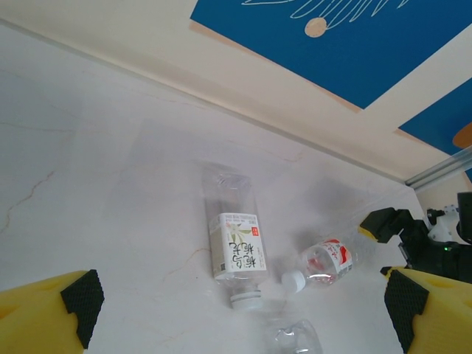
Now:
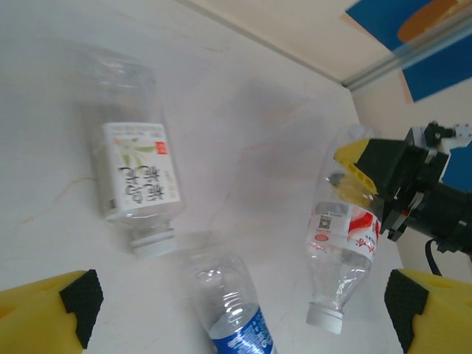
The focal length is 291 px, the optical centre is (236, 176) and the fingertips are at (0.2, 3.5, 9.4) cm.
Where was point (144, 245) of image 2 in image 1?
[239, 300]
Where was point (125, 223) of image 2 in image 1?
[228, 282]
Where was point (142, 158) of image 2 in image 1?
[243, 237]
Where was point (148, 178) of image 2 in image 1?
[246, 251]
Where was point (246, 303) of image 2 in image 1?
out of view
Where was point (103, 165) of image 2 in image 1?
[217, 240]
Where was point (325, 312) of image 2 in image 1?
out of view
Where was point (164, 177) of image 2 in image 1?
[256, 251]
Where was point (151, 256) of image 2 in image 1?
[243, 309]
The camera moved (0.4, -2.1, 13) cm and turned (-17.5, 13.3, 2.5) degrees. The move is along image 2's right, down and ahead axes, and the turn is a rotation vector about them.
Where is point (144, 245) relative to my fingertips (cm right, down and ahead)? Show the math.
In image 1: (239, 300)
Lens distortion: small
Without the rotation = (239, 300) rotated by (17.5, -13.3, -2.5) degrees = (176, 207)
Disparity in y = 207 - 245 = -38 px
Pixels from centre = 207 - 176 = 31 px
Depth = (focal length * move down - pixels from centre * move ahead) / disparity = (291 * (-2.1) - 31 * 13) / (-38) = (-611.1 - 403) / (-38) = -1014.1 / (-38) = 26.7 cm
Right of the camera = (x - centre x) * depth / focal length = (144 - 236) * 26.7 / 291 = -8.4 cm
Down from the camera = (y - centre y) * depth / focal length = (245 - 176) * 26.7 / 291 = 6.3 cm
From the fingertips = (right, down, depth) - fingertips = (-8.4, 6.3, 26.7) - (0.2, 3.5, 9.4) = (-8.6, 2.8, 17.3) cm
Is that point where the fingertips would close? no
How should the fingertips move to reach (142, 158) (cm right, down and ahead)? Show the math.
In image 1: (243, 237)
Lens distortion: small
Without the rotation = (243, 237) rotated by (17.5, -13.3, -2.5) degrees = (175, 148)
Disparity in x = 175 - 142 = 33 px
Pixels from centre = 175 - 236 = -61 px
Depth = (focal length * move right - pixels from centre * move ahead) / disparity = (291 * 0.4 - (-61) * 13) / 33 = (116.4 - (-793)) / 33 = 909.4 / 33 = 27.6 cm
Right of the camera = (x - centre x) * depth / focal length = (142 - 236) * 27.6 / 291 = -8.9 cm
Down from the camera = (y - centre y) * depth / focal length = (158 - 176) * 27.6 / 291 = -1.7 cm
From the fingertips = (right, down, depth) - fingertips = (-8.9, -1.7, 27.6) - (0.2, 3.5, 9.4) = (-9.1, -5.2, 18.2) cm
Is that point where the fingertips would close? no
